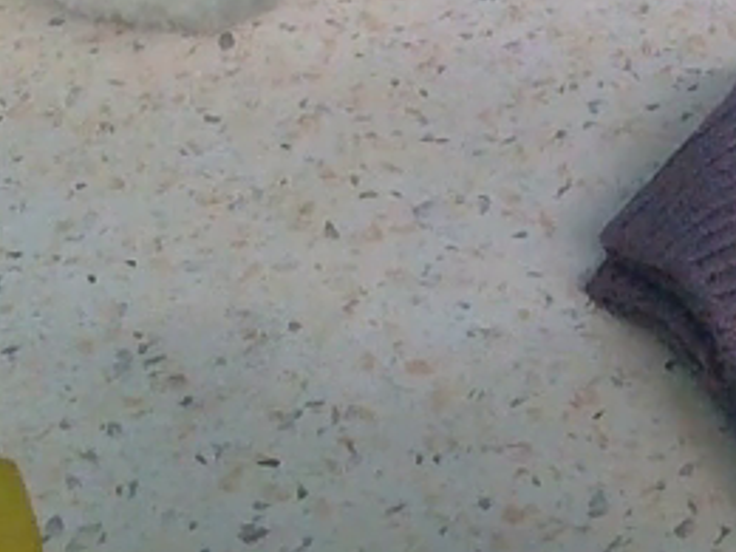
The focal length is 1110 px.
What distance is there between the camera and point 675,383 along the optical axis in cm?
18.7

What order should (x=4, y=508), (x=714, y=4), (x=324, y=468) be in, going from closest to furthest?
(x=4, y=508), (x=324, y=468), (x=714, y=4)

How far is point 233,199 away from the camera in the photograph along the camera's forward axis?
219 mm

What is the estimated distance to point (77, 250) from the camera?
215mm

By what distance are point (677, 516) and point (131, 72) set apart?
0.143 metres

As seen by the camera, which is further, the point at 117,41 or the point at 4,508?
the point at 117,41

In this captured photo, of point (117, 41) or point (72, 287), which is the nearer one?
point (72, 287)

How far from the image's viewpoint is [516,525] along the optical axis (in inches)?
6.98

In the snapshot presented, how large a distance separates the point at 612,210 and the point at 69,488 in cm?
10.5

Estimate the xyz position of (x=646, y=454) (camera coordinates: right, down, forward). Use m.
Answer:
(0.046, 0.029, 0.181)

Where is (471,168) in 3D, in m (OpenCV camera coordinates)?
(0.020, -0.021, 0.218)

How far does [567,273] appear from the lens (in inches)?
7.95

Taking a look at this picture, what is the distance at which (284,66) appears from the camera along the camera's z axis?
0.238 m

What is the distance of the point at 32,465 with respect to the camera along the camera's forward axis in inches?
7.55

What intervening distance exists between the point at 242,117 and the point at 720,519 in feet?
0.399

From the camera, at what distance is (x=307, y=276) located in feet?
0.680

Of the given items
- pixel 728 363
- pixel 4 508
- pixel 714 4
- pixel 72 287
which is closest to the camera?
pixel 4 508

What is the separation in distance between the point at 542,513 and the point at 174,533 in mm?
57

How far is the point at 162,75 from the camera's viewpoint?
0.784 feet

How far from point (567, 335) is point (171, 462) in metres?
0.068

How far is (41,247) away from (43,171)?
19mm

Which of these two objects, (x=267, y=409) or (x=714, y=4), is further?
(x=714, y=4)

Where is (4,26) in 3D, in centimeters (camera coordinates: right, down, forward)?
(-7.8, -5.5, 25.1)
